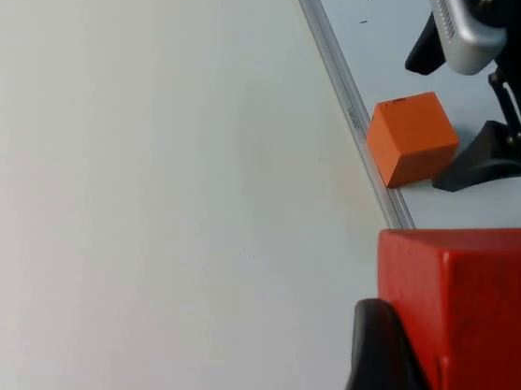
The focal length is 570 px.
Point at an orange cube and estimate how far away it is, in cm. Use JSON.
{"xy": [412, 139], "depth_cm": 42.1}
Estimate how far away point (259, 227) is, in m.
0.44
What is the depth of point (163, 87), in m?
0.50
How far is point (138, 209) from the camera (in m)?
0.44
